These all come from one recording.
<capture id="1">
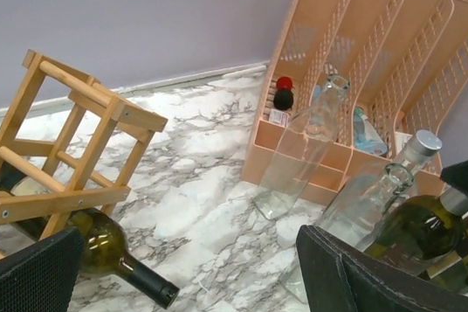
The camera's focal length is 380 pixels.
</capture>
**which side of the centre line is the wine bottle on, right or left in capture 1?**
Right

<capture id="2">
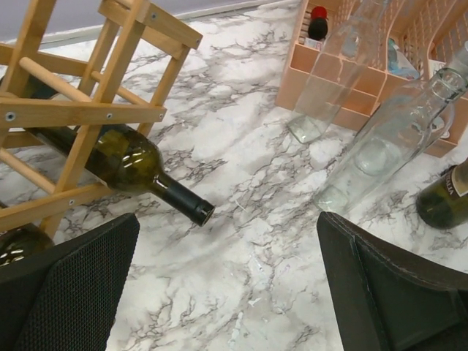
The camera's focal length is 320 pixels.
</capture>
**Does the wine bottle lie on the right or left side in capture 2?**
Left

